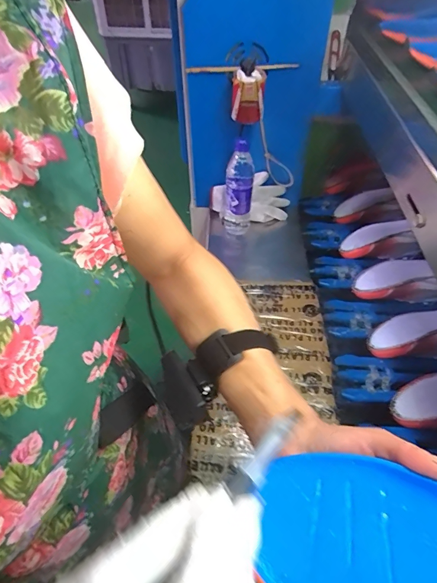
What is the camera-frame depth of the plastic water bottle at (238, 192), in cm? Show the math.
Edges: (243, 139), (234, 234)
Real span across the view ≈ 22.2 cm
Span in the image = √((243 − 234)² + (234 − 139)²) = 95 px
Focal length ≈ 380 px
Distance from the camera = focal length × real span / span in the image = 380 × 22.2 / 95 = 88.8 cm
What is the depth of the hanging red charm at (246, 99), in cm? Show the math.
Edges: (255, 69), (252, 124)
Real span across the view ≈ 11.4 cm
Span in the image = √((255 − 252)² + (124 − 69)²) = 55 px
Distance from the camera = focal length × real span / span in the image = 380 × 11.4 / 55 = 78.8 cm
